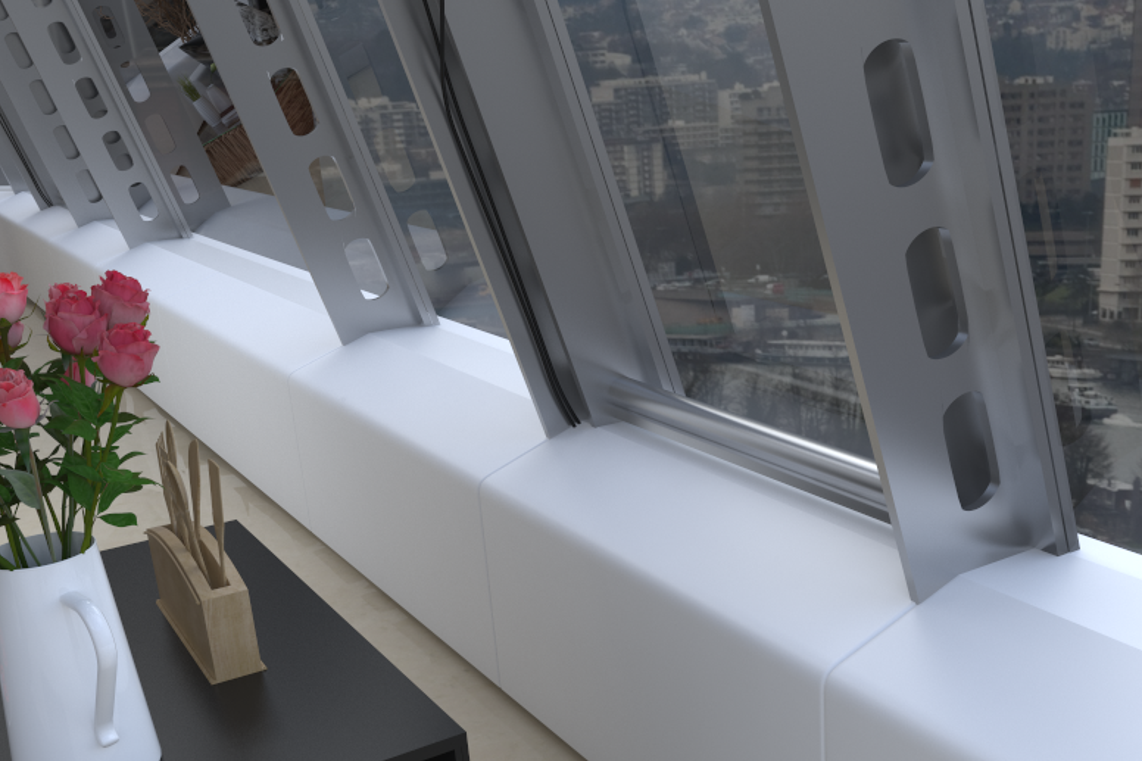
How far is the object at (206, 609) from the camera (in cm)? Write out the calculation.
Edges: (178, 538), (211, 684)
Physical size ≈ 21.9 cm
Size in the image = √((211 − 178)² + (684 − 538)²) = 150 px
Focal length ≈ 1310 px
Depth = focal length × physical size / size in the image = 1310 × 21.9 / 150 = 191.3 cm
